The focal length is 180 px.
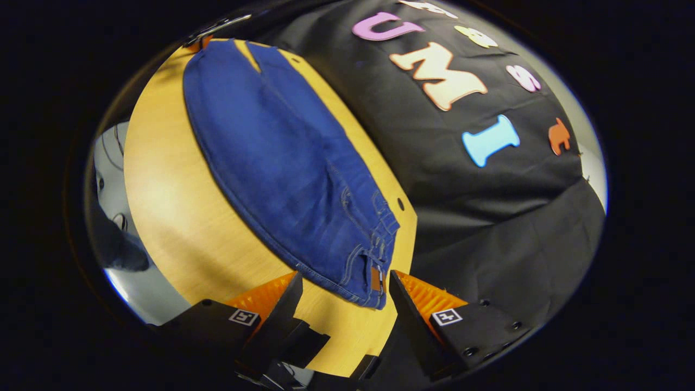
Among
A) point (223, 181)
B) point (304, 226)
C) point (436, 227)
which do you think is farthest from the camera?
point (436, 227)

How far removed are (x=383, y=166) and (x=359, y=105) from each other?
0.308 m

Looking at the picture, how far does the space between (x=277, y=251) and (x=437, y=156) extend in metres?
0.646

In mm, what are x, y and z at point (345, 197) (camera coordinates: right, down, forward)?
(-5, -4, 322)

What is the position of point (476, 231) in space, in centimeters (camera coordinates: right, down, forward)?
(63.2, 17.5, 66.8)

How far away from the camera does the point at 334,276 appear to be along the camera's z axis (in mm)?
210

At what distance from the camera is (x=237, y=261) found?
139 mm

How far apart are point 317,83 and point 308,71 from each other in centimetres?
12.4

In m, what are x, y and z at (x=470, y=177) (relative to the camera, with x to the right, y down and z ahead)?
(0.495, -0.103, 0.572)

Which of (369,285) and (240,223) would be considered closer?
(240,223)

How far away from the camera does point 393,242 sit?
0.398 metres

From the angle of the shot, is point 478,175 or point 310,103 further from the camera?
point 478,175

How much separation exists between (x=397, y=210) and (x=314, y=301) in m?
0.440

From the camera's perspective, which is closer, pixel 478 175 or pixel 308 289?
pixel 308 289

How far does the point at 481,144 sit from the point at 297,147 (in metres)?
0.659

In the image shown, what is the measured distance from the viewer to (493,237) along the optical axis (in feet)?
1.979

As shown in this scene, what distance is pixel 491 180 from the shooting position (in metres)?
0.538

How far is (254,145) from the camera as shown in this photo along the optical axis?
19.8cm

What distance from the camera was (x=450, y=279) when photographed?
0.613 m

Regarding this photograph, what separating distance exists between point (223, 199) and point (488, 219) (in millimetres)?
942

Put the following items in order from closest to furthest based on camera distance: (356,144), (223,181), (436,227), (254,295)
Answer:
(254,295), (223,181), (356,144), (436,227)

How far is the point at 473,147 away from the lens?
20.21 inches

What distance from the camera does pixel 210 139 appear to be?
0.486ft
